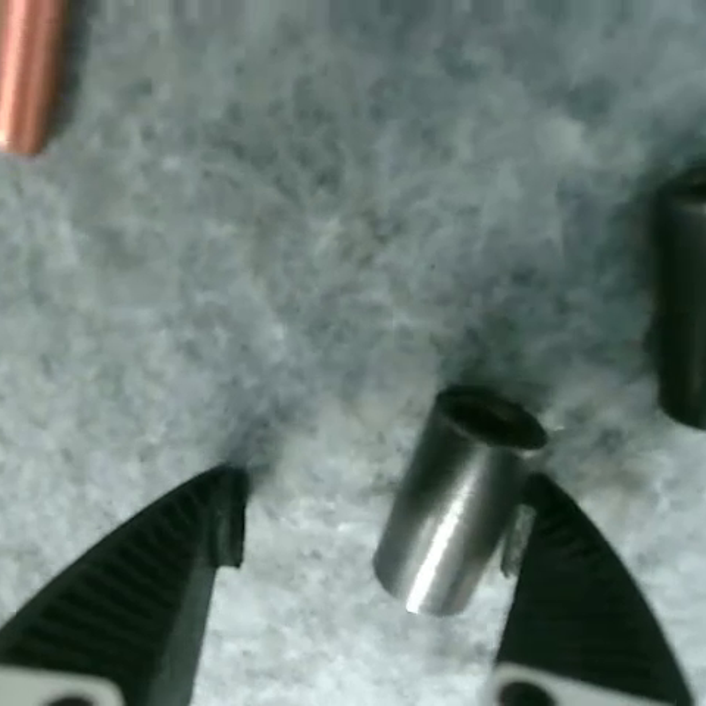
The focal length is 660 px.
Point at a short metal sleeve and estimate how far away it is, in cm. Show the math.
Location: (458, 499)
Opposite edges: (423, 611), (499, 396)
Size in the image = √((499 − 423)² + (611 − 396)²) = 228 px
Actual size ≈ 3.5 cm
Depth = focal length × actual size ÷ size in the image = 660 × 3.5 ÷ 228 = 10.1 cm
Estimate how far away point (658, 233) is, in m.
0.090
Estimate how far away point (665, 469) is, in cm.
10.8
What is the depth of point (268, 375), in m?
0.105
